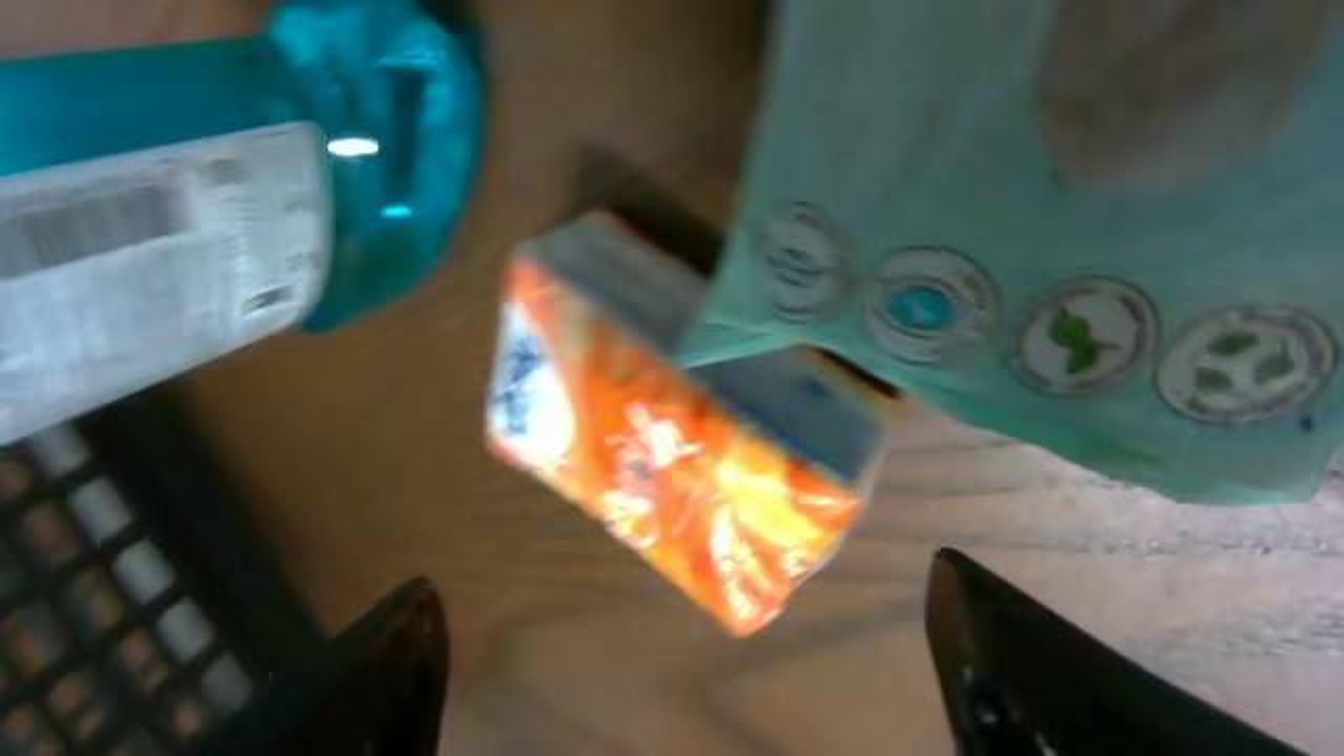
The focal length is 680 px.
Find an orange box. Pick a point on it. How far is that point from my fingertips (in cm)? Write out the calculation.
Where the fingertips would meet: at (664, 625), depth ~ 9.5 cm
Orange box: at (683, 439), depth ~ 11.5 cm
Forward = object depth - fingertip depth = 11.5 - 9.5 = 2.0 cm
Right of the fingertips ~ 0.3 cm
Down from the fingertips ~ -2.4 cm
Straight-line distance = sqrt(forward**2 + right**2 + down**2) = sqrt(2.0**2 + 0.3**2 + (-2.4)**2) = 3.1 cm
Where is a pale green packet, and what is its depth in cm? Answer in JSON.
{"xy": [1009, 211], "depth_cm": 6.6}
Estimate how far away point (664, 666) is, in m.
0.20
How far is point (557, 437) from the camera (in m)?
0.13
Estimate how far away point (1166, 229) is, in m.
0.06
